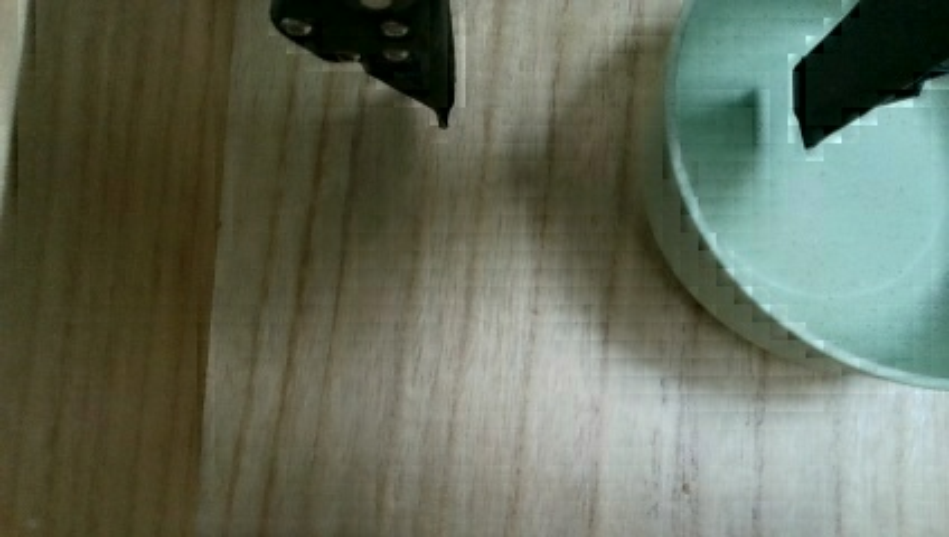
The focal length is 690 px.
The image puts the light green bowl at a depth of 189 mm.
